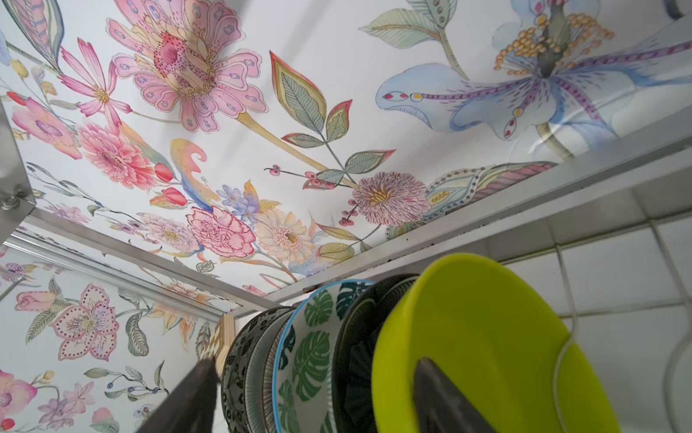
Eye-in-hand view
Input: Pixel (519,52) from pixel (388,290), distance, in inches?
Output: 7.3
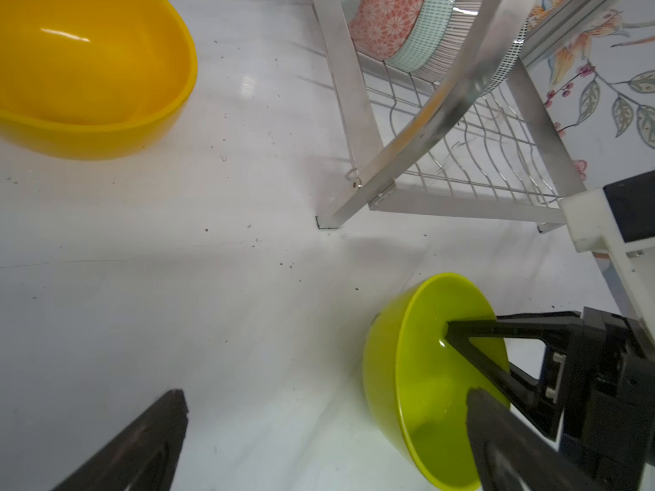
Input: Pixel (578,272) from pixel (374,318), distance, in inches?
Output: 16.7
